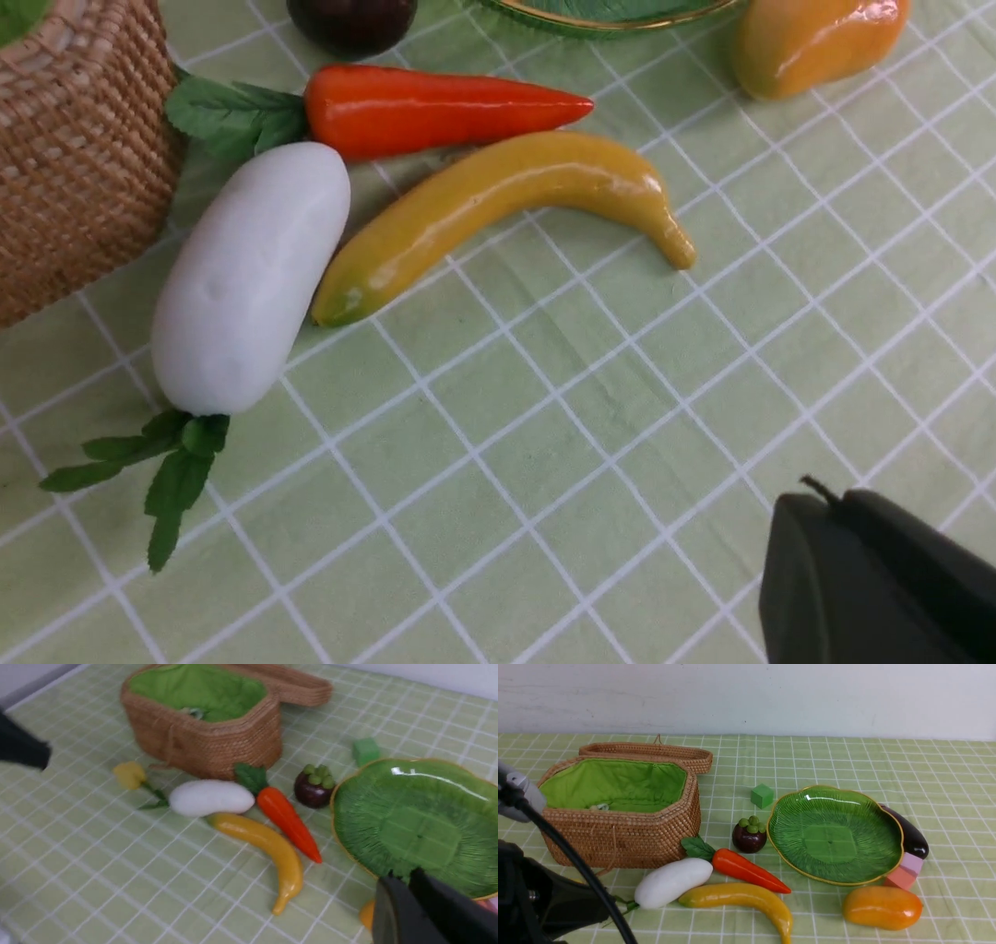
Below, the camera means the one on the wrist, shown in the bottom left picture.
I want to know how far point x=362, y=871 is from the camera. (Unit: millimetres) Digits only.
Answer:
547
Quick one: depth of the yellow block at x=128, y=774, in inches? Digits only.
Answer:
26.6
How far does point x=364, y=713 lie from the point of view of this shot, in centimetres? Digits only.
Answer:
79.3
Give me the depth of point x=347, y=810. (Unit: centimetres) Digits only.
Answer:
59.2
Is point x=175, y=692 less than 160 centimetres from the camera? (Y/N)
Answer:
Y
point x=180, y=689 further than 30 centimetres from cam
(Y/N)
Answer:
Y
